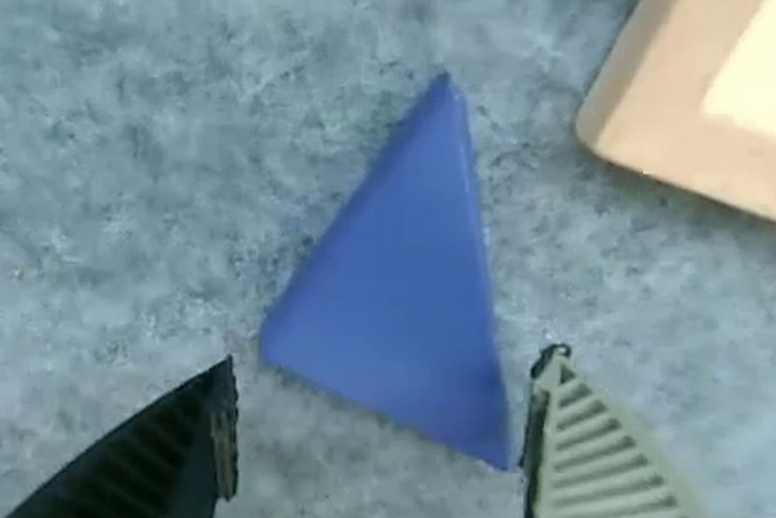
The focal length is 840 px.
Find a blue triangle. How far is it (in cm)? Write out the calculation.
Position in the image: (406, 285)
Edges: (279, 296), (487, 270)
Size in the image = sqrt((487 - 279)^2 + (296 - 270)^2) = 210 px
Physical size: about 3.0 cm
Depth = focal length * physical size / size in the image = 840 * 3.0 / 210 = 12.0 cm
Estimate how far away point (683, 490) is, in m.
0.09
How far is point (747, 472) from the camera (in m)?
0.14
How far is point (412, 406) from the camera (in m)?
0.13
